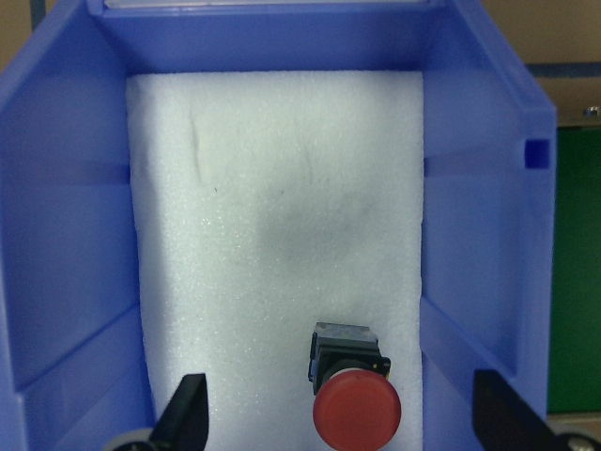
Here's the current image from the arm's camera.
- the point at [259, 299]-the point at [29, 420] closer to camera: The point at [29, 420]
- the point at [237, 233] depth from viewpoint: 25.5 cm
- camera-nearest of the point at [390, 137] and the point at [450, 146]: The point at [450, 146]
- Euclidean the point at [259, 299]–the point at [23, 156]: 14.2 cm
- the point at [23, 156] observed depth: 16.2 cm
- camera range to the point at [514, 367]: 15.9 cm
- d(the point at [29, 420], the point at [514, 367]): 17.9 cm
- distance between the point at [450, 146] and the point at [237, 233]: 12.6 cm
